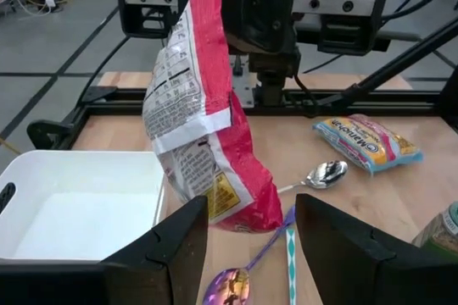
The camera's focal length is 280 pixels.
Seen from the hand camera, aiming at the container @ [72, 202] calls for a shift down.
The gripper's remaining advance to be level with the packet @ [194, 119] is 0.4 in.
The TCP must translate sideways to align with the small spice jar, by 8.3 in to the right.
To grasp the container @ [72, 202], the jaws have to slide left.
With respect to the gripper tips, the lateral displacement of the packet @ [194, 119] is 0.9 in to the left.
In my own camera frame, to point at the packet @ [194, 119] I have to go up.
